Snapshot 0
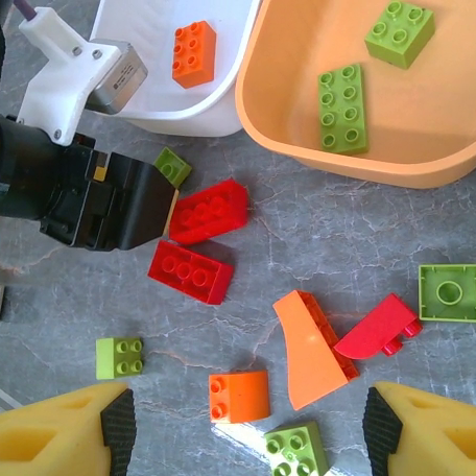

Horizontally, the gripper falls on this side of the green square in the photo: left
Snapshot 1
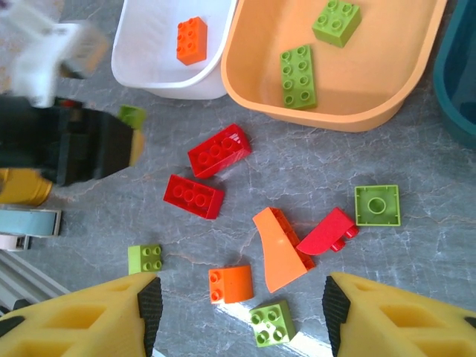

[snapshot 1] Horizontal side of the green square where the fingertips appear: left
